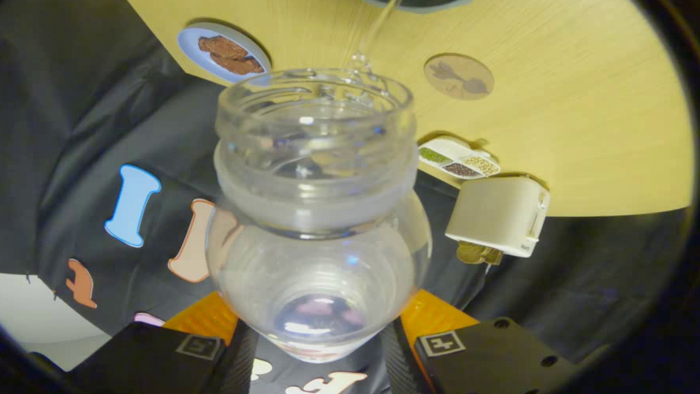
- more distant: point (286, 35) or point (132, 285): Point (132, 285).
- point (107, 129) distance from lens: 58.2 cm.
- camera range to point (474, 200): 52.2 cm.
- point (500, 119)–point (107, 129) distance: 112.2 cm.
- 3D dist point (119, 81) to point (474, 200): 120.8 cm.
- point (500, 119) depth (from camera): 31.1 cm.
- lens-to-point (209, 164) distance: 67.9 cm.
- point (119, 81) camera depth: 55.9 cm.
